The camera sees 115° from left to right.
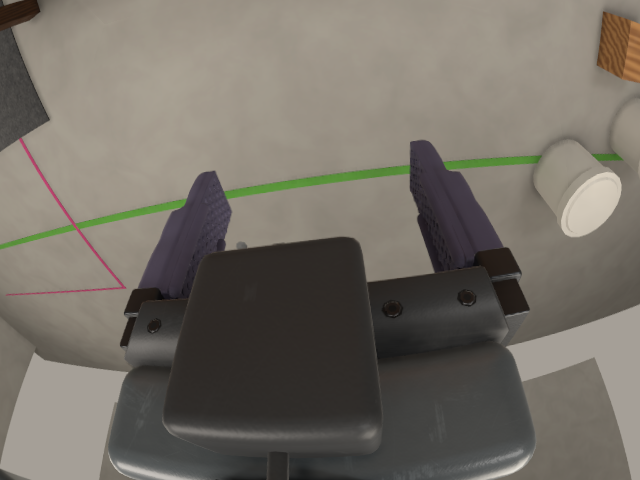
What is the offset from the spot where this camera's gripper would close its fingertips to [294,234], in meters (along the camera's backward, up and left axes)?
(-1.657, 0.000, 0.142)

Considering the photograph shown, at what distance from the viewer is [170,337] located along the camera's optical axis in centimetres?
7.2

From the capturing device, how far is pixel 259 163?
1480mm

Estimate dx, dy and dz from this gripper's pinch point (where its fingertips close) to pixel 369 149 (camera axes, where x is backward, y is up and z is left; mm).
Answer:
(-1281, 392, -234)

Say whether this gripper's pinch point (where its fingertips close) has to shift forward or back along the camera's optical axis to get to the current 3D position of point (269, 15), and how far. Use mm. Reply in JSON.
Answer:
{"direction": "forward", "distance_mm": 844}

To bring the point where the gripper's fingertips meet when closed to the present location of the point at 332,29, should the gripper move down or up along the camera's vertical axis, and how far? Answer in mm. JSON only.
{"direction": "up", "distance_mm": 783}

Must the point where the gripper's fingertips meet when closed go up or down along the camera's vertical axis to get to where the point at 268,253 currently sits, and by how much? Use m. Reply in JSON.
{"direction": "down", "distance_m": 0.033}

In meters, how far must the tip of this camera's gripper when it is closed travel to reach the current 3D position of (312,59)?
1.200

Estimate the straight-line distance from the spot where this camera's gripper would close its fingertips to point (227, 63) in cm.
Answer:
125.2

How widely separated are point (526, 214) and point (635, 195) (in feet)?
3.716

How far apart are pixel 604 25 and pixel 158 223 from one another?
8.734 ft

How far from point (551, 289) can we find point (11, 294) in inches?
220.37

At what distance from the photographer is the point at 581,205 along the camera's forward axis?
47.31 inches

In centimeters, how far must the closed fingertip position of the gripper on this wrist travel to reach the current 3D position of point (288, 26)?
119.0

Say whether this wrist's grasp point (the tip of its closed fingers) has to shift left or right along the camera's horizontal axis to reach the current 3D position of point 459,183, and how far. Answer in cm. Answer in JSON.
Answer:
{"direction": "right", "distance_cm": 5.6}

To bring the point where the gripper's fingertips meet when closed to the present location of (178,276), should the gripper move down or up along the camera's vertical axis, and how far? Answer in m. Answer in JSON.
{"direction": "down", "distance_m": 0.044}

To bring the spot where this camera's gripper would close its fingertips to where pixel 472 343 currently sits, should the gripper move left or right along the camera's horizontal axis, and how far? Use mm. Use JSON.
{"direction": "right", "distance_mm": 36}

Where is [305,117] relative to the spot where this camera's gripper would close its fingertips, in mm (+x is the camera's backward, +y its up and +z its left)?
(-1165, 503, 60)

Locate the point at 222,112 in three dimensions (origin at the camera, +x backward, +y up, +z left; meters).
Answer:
(-1.285, 0.562, 0.430)

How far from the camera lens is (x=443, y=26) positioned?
1.014m
